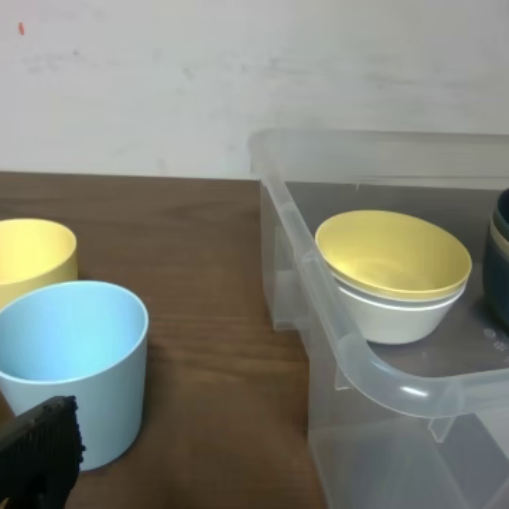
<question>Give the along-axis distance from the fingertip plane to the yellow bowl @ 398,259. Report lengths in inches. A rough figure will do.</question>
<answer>Close to 12 in.</answer>
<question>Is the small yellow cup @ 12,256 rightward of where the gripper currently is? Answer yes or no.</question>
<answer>No.</answer>
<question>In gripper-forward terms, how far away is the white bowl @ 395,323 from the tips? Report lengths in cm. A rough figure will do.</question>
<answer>21 cm in the pointing direction.</answer>
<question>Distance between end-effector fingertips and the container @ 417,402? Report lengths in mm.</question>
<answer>71 mm.</answer>
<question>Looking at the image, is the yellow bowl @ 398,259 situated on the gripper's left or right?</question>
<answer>Easy: right.</answer>
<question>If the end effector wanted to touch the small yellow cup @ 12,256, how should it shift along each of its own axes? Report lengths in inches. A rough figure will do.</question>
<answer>You'd move 8 in left, 3 in down and 8 in forward.</answer>
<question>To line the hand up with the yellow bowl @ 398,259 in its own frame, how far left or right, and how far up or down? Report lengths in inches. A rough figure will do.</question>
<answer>To center the yellow bowl @ 398,259 on the tool axis, the gripper moves 4 in right and 4 in down.</answer>
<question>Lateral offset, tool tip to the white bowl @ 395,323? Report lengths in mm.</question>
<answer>77 mm right, roughly.</answer>
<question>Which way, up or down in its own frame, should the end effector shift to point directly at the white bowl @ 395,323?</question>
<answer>To aim directly at the white bowl @ 395,323, the end effector must shift, in its own frame, down.</answer>
